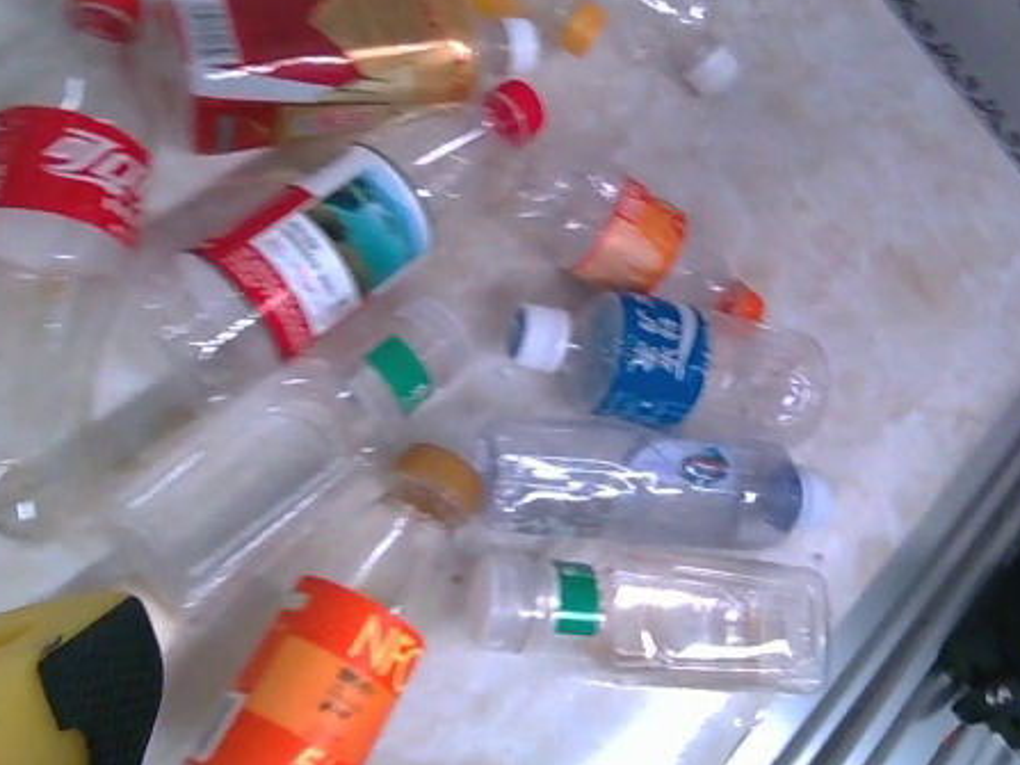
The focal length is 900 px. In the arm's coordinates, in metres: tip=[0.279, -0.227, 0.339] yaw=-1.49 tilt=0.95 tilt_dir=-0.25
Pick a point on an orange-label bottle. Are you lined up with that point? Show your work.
Orange-label bottle: pixel (293, 738)
Where the gripper would land, going straight down: (289, 695)
Gap right in the image ≈ 0.003 m
Gap up in the image ≈ -0.014 m
Image right, in the arm's axes = (cos(yaw), sin(yaw)) = (cos(-1.49), sin(-1.49)) = (0.081, -0.997)
Image up, in the arm's axes = (-sin(yaw), cos(yaw)) = (0.997, 0.081)
Move = gap right × image right + gap up × image up = 0.003 × (0.081, -0.997) + (-0.014) × (0.997, 0.081) = (-0.014, -0.004) m
Goal = tip + move = (0.279, -0.227) + (-0.014, -0.004) = (0.265, -0.231) m
Distance to move = √((-0.014)² + (-0.004)²) = 0.015 m
Lined up (within 0.02 m)? 0.015 < 0.02, so yes
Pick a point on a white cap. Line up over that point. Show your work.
White cap: pixel (541, 339)
Where the gripper would land, going straight down: (289, 695)
Gap right in the image ≈ 0.093 m
Gap up in the image ≈ 0.155 m
Image right, in the arm's axes = (cos(yaw), sin(yaw)) = (cos(-1.49), sin(-1.49)) = (0.081, -0.997)
Image up, in the arm's axes = (-sin(yaw), cos(yaw)) = (0.997, 0.081)
Move = gap right × image right + gap up × image up = 0.093 × (0.081, -0.997) + 0.155 × (0.997, 0.081) = (0.162, -0.080) m
Goal = tip + move = (0.279, -0.227) + (0.162, -0.080) = (0.441, -0.307) m
Distance to move = √(0.162² + (-0.080)²) = 0.181 m
Already lined up (within 0.02 m)? 0.181 ≥ 0.02, so no
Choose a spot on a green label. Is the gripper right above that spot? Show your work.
Green label: pixel (576, 617)
Where the gripper would land, going straight down: (289, 695)
Gap right in the image ≈ 0.112 m
Gap up in the image ≈ 0.033 m
Image right, in the arm's axes = (cos(yaw), sin(yaw)) = (cos(-1.49), sin(-1.49)) = (0.081, -0.997)
Image up, in the arm's axes = (-sin(yaw), cos(yaw)) = (0.997, 0.081)
Move = gap right × image right + gap up × image up = 0.112 × (0.081, -0.997) + 0.033 × (0.997, 0.081) = (0.042, -0.109) m
Goal = tip + move = (0.279, -0.227) + (0.042, -0.109) = (0.321, -0.336) m
Distance to move = √(0.042² + (-0.109)²) = 0.117 m
Lined up (within 0.02 m)? 0.117 ≥ 0.02, so no
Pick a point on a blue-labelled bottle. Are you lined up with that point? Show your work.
Blue-labelled bottle: pixel (651, 361)
Where the gripper would land, going straight down: (289, 695)
Gap right in the image ≈ 0.141 m
Gap up in the image ≈ 0.146 m
Image right, in the arm's axes = (cos(yaw), sin(yaw)) = (cos(-1.49), sin(-1.49)) = (0.081, -0.997)
Image up, in the arm's axes = (-sin(yaw), cos(yaw)) = (0.997, 0.081)
Move = gap right × image right + gap up × image up = 0.141 × (0.081, -0.997) + 0.146 × (0.997, 0.081) = (0.157, -0.129) m
Goal = tip + move = (0.279, -0.227) + (0.157, -0.129) = (0.436, -0.356) m
Distance to move = √(0.157² + (-0.129)²) = 0.203 m
Lined up (within 0.02 m)? 0.203 ≥ 0.02, so no
